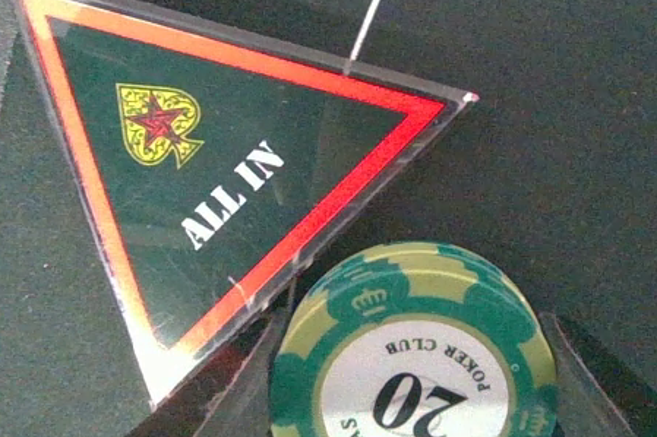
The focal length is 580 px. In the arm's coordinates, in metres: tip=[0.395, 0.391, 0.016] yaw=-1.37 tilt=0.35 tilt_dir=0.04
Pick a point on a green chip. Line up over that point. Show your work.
Green chip: at (413, 370)
Going straight down, the gripper lands at: (413, 344)
Error right in the picture ~ -0.001 m
Error up in the picture ~ 0.002 m
Picture right, in the arm's axes = (cos(yaw), sin(yaw)) = (cos(-1.37), sin(-1.37)) = (0.199, -0.980)
Picture up, in the arm's axes = (-sin(yaw), cos(yaw)) = (0.980, 0.199)
Move = error right * picture right + error up * picture up = -0.001 * (0.199, -0.980) + 0.002 * (0.980, 0.199) = (0.002, 0.001) m
Target = tip + move = (0.395, 0.391) + (0.002, 0.001) = (0.397, 0.392) m
Length of the move = sqrt(0.002**2 + 0.001**2) = 0.002 m
Lined up to begin with (within 0.02 m)? 0.002 < 0.02, so yes
